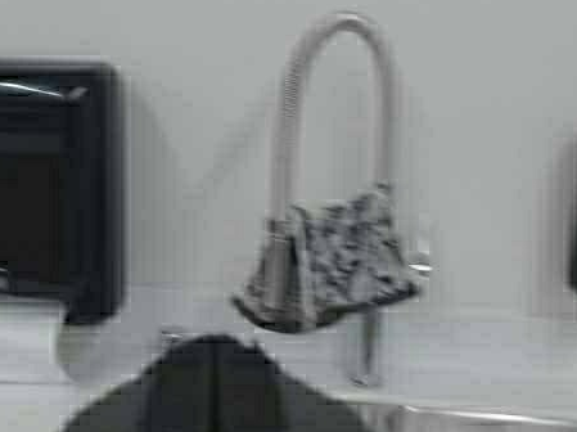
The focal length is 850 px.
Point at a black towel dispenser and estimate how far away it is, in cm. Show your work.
Position in the image: (5, 148)
Edges: (1, 61), (1, 293)
Apparent span = 293 - 61 = 232 px
True span: about 29.2 cm
Distance = focal length * true span / apparent span = 850 * 29.2 / 232 = 107.0 cm
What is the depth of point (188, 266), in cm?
124.8
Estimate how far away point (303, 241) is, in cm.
97.4
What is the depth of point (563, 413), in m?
1.145
